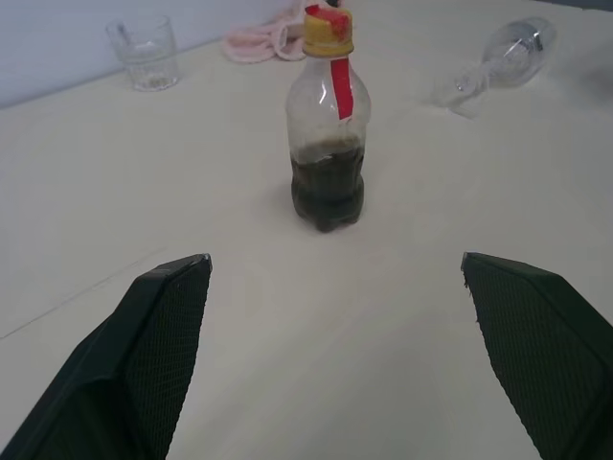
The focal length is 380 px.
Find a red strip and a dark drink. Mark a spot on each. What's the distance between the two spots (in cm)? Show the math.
Red strip: pixel (339, 66), depth ≈ 23.2 cm
Dark drink: pixel (327, 182), depth ≈ 28.1 cm
Difference across the image ≈ 6.5 cm
Depth difference = 28.1 - 23.2 = 4.9 cm
Straight-line distance = √(difference across the image² + depth difference²) = √(6.5² + 4.9²) = 8.1 cm
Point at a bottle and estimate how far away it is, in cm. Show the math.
Pixel: (329, 101)
Edge pixels: (287, 115), (367, 122)
Size in pixels = √((367 - 287)² + (122 - 115)²) = 80 px
Real size ≈ 5.6 cm
Depth = focal length · real size / size in pixels = 380 · 5.6 / 80 = 26.6 cm
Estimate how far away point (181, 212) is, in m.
0.332
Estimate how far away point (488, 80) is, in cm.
46.6
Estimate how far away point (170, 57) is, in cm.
52.1
